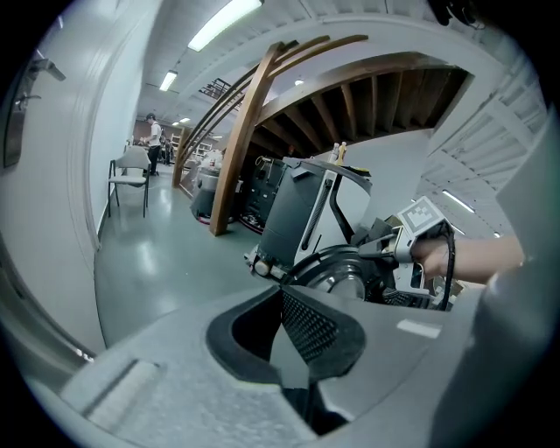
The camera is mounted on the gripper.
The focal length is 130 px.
### Say the depth of the spot at (161, 197). (in m) Leave out the unit.
1.83

### please estimate depth for the spot at (223, 239)
(in m) Leave out the unit.
1.47

### How far is the door @ (337, 272) to the spot at (161, 197), in m? Leave out the unit.
2.71

### What depth does the camera see the door @ (337, 272) at, in m? Leave out the unit.
0.51

### From where this photo was taken, how far away is the spot at (386, 182), in m? Leave out the unit.
1.61

### How far is the spot at (223, 239) located from the spot at (222, 228), in m? Leave out the unit.
0.13

